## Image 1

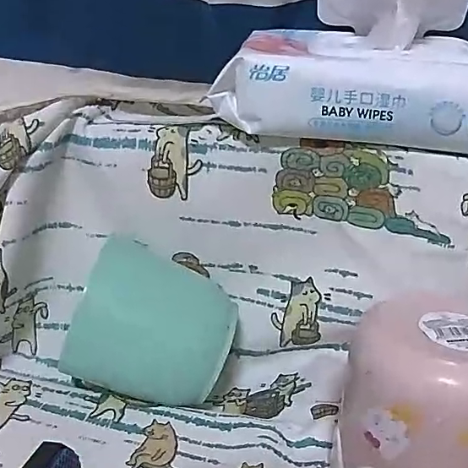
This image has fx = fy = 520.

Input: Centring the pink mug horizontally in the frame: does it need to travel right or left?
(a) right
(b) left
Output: (b) left
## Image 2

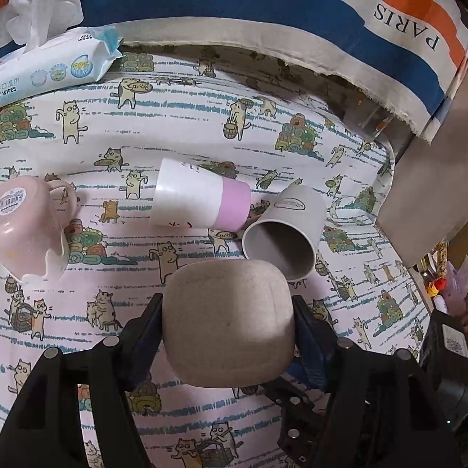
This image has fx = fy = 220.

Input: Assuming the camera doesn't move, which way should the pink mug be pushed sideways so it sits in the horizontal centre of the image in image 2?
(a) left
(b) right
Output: (b) right
